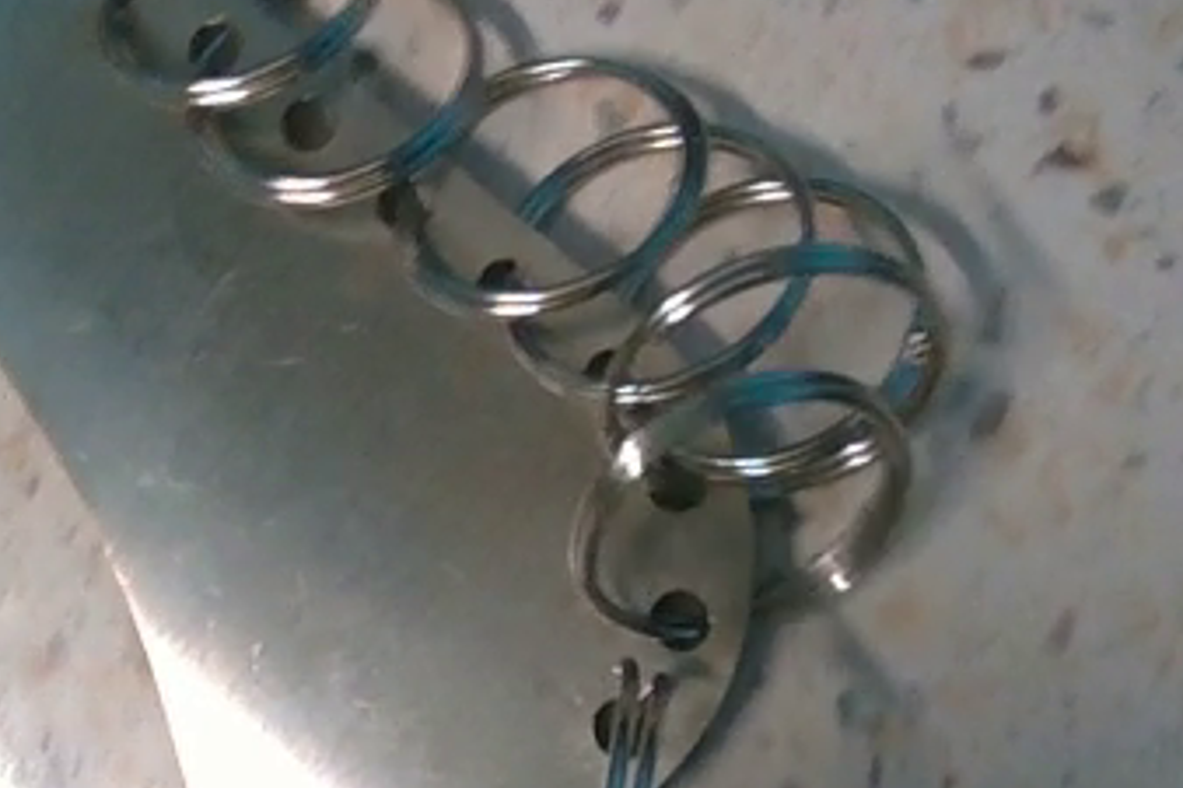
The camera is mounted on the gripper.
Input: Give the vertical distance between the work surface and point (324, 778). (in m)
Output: 0.000 metres
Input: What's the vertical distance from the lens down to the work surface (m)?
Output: 0.098 metres
